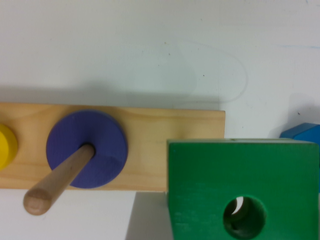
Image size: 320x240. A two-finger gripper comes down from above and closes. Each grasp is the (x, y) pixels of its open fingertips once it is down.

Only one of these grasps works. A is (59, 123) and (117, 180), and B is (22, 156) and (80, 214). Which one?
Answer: B

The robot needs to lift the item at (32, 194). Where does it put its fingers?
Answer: [[30, 162], [75, 207]]

